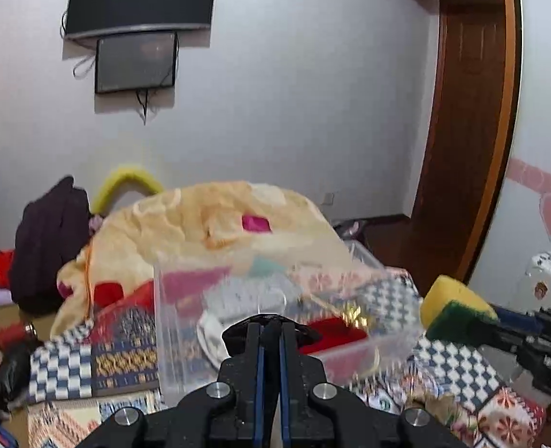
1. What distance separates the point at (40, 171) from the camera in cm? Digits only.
117.7
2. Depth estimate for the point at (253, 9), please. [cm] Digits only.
133.5
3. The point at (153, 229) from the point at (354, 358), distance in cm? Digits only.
67.5
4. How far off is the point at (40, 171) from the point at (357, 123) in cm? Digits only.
196.0
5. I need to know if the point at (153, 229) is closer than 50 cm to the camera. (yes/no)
No.
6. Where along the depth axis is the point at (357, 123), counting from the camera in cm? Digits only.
192.0
